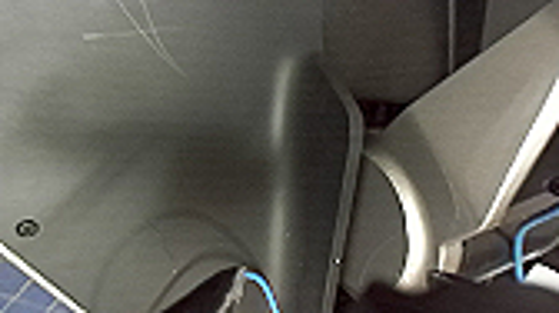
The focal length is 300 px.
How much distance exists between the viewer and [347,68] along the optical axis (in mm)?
253

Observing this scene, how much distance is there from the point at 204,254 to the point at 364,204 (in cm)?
11.0

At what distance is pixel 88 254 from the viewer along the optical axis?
163mm

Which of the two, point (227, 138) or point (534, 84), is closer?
point (534, 84)

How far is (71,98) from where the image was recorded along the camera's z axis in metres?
0.15

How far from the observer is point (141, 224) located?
0.17 meters

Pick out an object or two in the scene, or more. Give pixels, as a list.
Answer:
- blue cable (267,284)

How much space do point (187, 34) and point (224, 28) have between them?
2.2 centimetres

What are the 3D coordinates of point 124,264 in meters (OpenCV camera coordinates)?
(-0.087, 0.058, 0.173)

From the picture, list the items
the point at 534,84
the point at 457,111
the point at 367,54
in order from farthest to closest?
the point at 367,54 > the point at 457,111 > the point at 534,84

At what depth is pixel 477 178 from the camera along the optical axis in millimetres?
148

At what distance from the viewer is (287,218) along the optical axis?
0.694 feet

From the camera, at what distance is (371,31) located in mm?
258

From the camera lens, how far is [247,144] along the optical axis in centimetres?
19.4

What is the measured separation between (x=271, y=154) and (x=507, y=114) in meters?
0.13

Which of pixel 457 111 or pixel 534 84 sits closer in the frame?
pixel 534 84

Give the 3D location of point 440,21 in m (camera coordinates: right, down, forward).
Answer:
(0.164, -0.142, 0.295)

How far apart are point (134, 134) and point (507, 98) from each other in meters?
0.19
